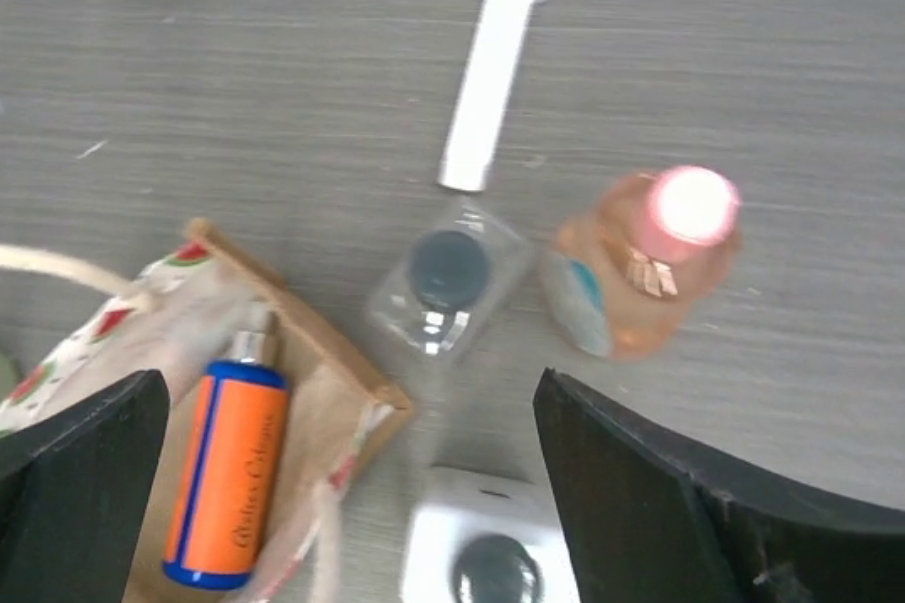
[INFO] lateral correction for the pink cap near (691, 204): 129 mm to the right
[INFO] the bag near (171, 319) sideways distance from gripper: 109 mm to the left
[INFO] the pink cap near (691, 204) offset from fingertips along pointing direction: 108 mm
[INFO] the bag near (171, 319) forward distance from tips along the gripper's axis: 163 mm
